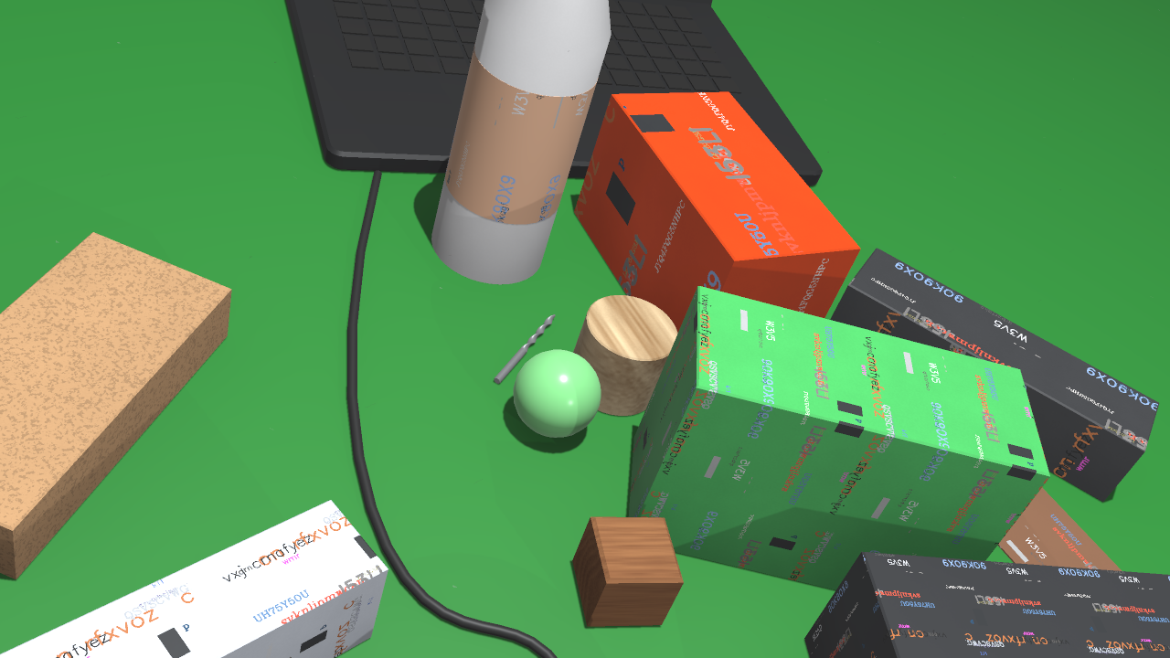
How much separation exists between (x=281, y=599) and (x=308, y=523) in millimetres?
34

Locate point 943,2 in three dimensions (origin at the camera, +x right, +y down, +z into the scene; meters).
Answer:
(0.313, -0.285, 1.071)

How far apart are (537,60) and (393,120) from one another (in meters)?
0.174

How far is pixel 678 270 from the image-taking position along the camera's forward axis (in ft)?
1.991

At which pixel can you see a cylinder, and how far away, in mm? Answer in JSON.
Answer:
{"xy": [625, 350], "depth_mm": 563}

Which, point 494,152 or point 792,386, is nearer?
point 792,386

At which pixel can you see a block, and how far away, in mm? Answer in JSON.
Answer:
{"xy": [626, 571], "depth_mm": 477}

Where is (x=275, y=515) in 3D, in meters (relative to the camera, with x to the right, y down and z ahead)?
(-0.124, 0.075, 0.493)

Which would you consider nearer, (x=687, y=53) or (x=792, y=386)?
(x=792, y=386)

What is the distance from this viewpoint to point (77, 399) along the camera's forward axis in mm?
472

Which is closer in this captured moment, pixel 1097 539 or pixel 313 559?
pixel 313 559

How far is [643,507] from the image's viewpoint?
51.5 cm

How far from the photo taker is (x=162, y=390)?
0.507 m

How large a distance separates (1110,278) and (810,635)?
1.354 ft

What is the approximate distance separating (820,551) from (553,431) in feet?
0.415

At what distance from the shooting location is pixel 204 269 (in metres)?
0.586

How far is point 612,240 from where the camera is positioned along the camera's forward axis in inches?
26.04

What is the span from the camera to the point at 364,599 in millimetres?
438

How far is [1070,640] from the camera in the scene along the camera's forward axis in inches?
18.52
